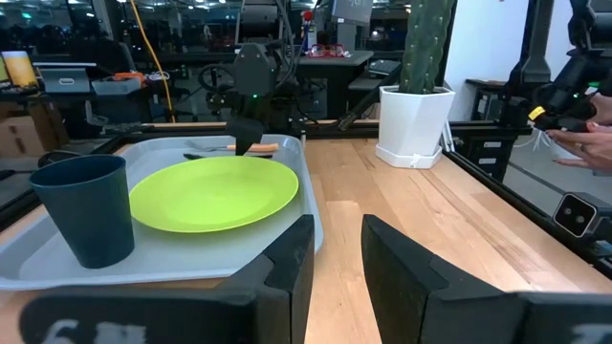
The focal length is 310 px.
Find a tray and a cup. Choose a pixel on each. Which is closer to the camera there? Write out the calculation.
Tray: at (173, 256), depth ≈ 35.0 cm
Cup: at (79, 185), depth ≈ 28.1 cm
Depths: 28.1 < 35.0
Answer: cup
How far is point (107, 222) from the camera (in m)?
0.312
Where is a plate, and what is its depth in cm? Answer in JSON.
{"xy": [211, 194], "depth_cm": 47.9}
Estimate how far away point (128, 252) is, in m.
0.347
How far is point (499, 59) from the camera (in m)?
2.323
